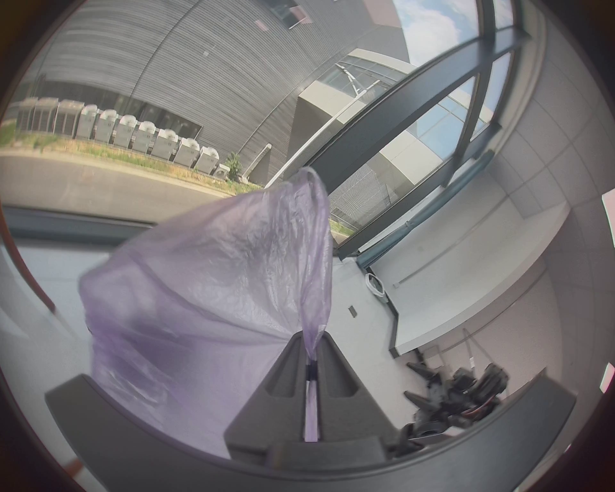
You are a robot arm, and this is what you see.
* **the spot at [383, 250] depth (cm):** 255.7
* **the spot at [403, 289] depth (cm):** 260.9
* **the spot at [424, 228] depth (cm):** 248.4
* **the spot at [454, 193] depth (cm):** 190.9
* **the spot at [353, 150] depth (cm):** 60.0
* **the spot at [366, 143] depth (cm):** 57.1
